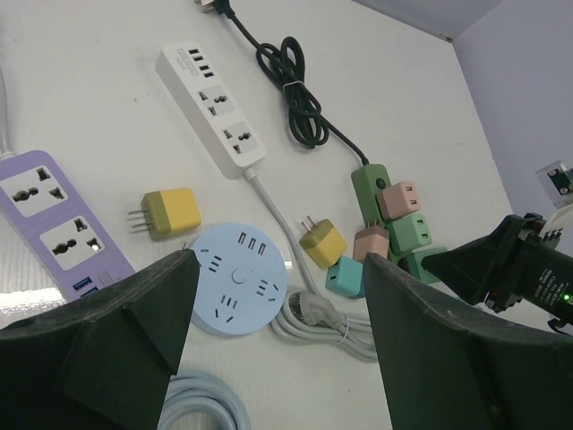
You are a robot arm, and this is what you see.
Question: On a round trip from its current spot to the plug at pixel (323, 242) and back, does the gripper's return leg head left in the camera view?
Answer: yes

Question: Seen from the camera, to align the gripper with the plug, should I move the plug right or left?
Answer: left

